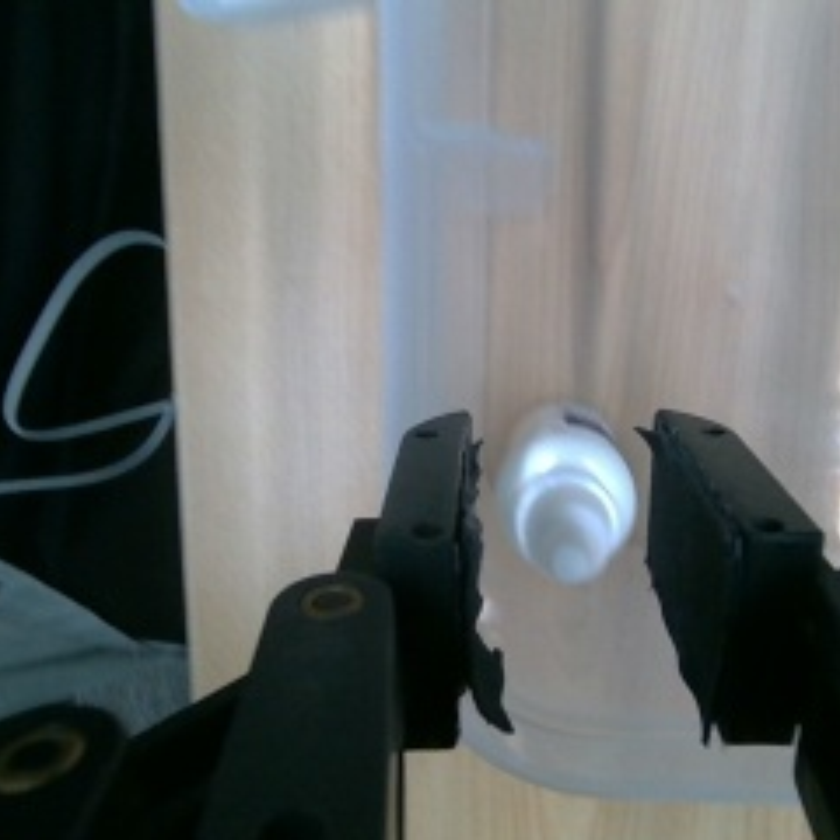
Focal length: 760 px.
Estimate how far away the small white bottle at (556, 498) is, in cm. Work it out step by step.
True size ≈ 2.7 cm
Edges: (507, 523), (623, 465)
Apparent size = √((623 - 507)² + (523 - 465)²) = 130 px
Depth = focal length × true size / apparent size = 760 × 2.7 / 130 = 15.8 cm
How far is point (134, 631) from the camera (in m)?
0.331
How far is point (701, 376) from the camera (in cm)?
20.8
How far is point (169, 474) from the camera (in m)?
0.281
